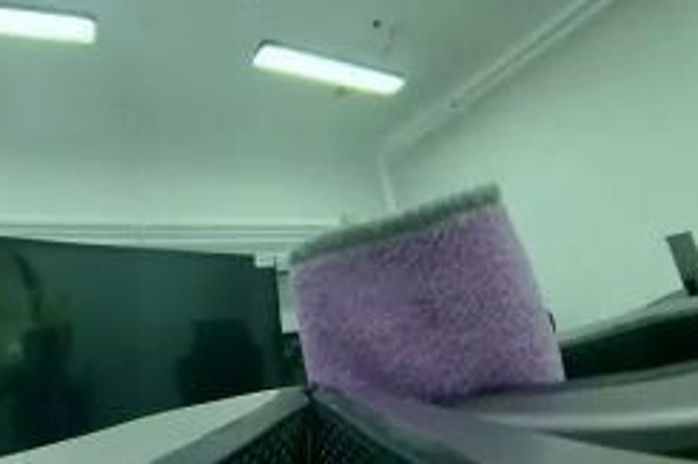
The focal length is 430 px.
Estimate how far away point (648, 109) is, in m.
2.28
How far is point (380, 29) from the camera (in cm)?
332.7
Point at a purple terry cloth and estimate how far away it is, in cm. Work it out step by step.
Pixel: (417, 306)
Endpoints: (300, 329), (535, 282)
Apparent size = sqrt((535 - 300)**2 + (329 - 282)**2) = 240 px
Actual size ~ 6.4 cm
Distance = focal length * actual size / apparent size = 430 * 6.4 / 240 = 11.5 cm
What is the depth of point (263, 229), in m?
3.50
